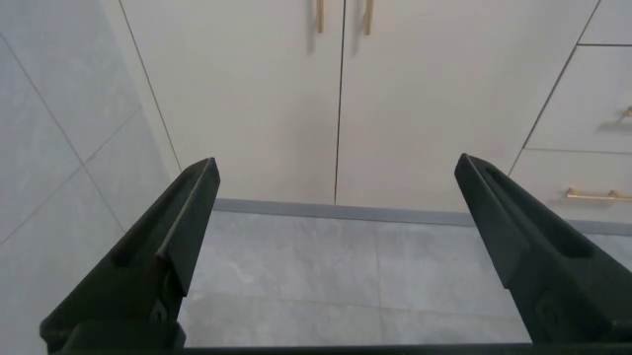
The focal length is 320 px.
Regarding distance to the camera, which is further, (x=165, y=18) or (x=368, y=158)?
(x=368, y=158)

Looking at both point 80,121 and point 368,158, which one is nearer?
point 80,121

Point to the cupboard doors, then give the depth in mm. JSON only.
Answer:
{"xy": [247, 89], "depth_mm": 673}

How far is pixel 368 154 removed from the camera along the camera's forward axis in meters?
0.77

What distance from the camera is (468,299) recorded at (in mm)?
811

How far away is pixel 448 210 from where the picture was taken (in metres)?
0.88

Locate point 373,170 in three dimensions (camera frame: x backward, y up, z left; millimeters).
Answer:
(-801, 25, -147)

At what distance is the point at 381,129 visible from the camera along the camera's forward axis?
71.4 centimetres

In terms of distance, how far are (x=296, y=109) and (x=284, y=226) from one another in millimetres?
421

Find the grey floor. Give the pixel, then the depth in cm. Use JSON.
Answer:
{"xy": [295, 306], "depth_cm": 80.4}

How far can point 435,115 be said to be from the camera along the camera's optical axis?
26.73 inches

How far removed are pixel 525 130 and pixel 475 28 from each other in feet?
0.88

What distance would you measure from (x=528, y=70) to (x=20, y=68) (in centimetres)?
81.9

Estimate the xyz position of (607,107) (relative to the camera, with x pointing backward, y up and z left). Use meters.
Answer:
(-0.637, 0.144, -0.588)

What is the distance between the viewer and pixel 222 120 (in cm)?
73.1

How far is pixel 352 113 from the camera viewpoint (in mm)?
693

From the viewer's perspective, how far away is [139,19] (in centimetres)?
59.1

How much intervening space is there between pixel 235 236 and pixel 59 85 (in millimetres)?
586
